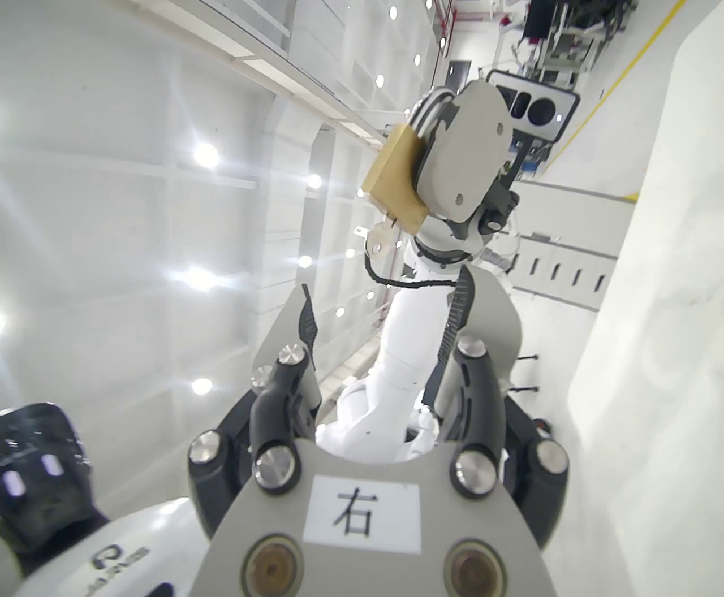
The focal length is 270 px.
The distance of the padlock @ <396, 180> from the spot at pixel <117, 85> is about 4.01 metres.
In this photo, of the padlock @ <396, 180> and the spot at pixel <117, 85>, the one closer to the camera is the padlock @ <396, 180>.
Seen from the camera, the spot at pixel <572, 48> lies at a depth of 3.66 metres.
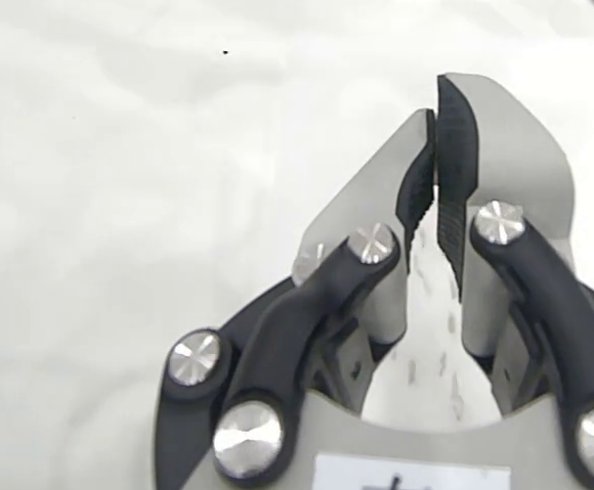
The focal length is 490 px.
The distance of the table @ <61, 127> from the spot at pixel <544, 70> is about 0.24 metres.
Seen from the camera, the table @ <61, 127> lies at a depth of 0.25 metres.
